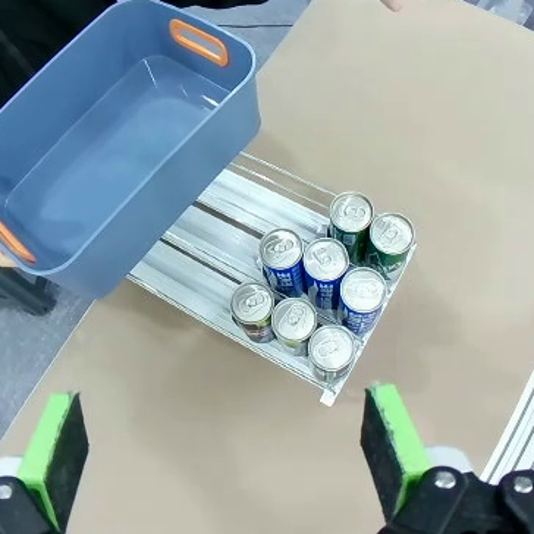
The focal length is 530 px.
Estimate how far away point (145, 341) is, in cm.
73.5
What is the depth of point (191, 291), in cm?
74.6
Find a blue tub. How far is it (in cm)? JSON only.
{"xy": [132, 119], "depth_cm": 57.4}
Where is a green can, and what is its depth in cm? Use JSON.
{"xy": [390, 229], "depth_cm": 58.3}
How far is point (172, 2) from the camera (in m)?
0.64
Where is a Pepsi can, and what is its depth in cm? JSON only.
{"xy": [279, 248], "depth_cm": 60.2}
